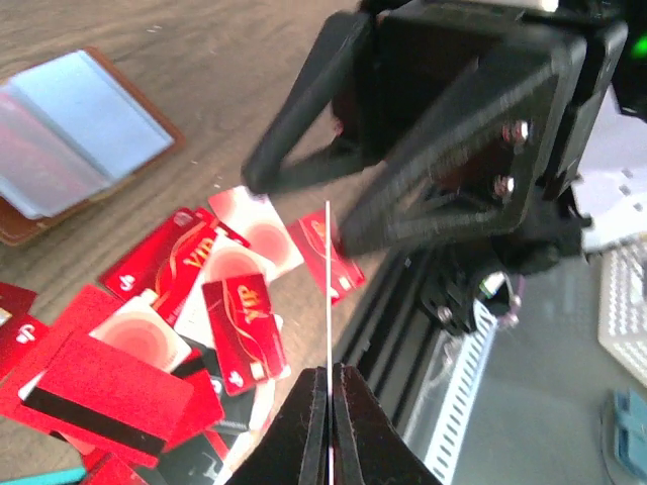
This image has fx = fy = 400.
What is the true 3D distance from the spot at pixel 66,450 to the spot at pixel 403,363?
Around 27.9 cm, point to point.
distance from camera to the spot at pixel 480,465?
I'd say 40.2 cm.
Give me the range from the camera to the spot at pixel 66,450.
That's 23.0 cm.
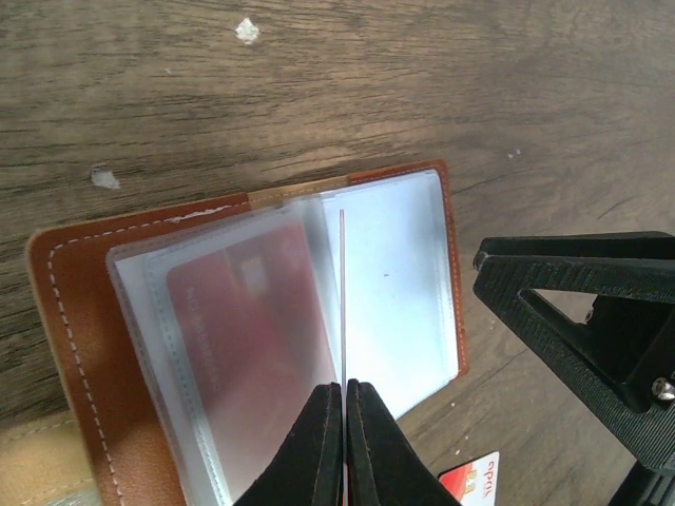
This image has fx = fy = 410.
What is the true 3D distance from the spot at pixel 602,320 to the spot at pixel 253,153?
Around 15.4 cm, point to point.
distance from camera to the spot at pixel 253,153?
I'd say 13.3 cm.
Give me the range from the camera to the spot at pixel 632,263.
That's 12.7 cm.
